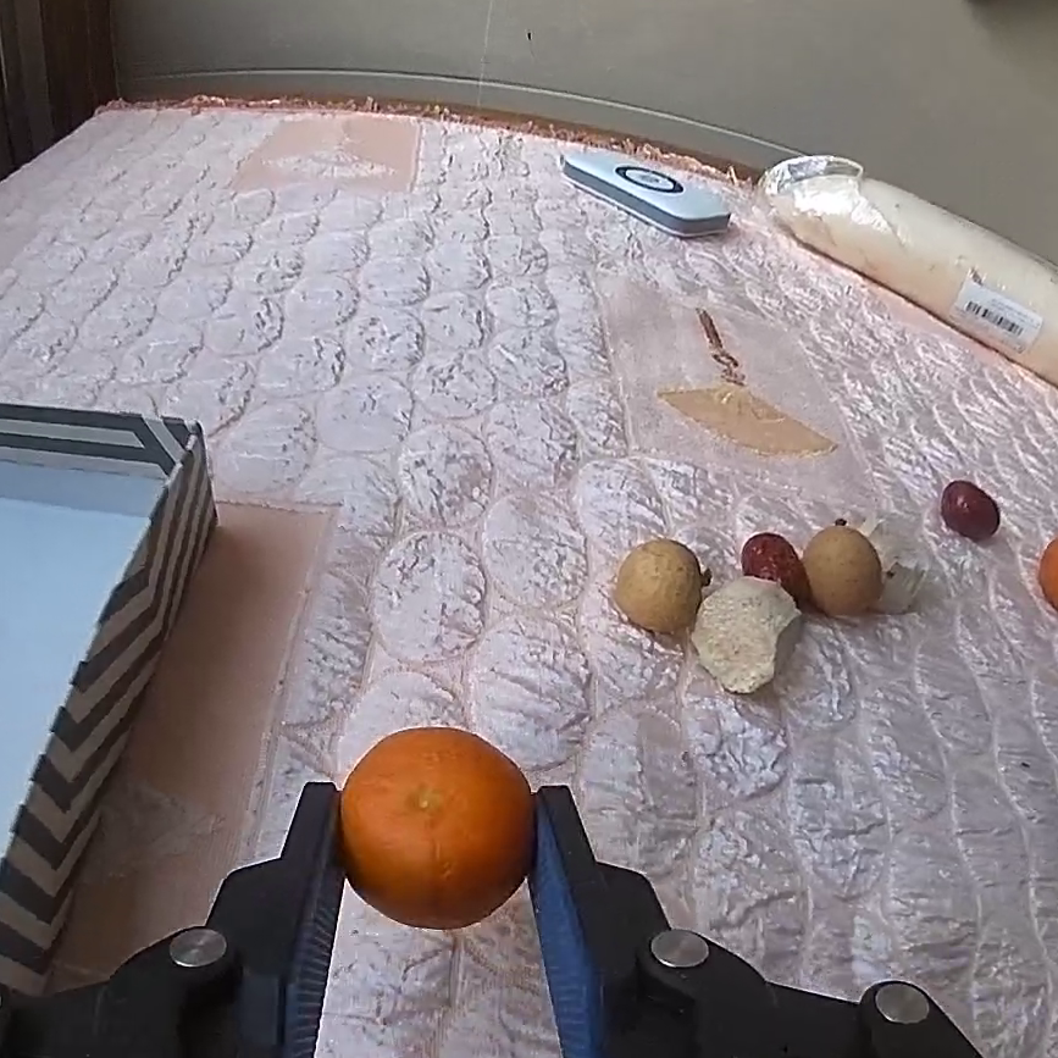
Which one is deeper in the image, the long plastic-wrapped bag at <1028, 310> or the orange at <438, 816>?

the long plastic-wrapped bag

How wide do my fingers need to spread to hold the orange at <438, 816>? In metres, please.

roughly 0.029 m

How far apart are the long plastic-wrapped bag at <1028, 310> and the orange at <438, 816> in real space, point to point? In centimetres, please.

roughly 47.3 cm

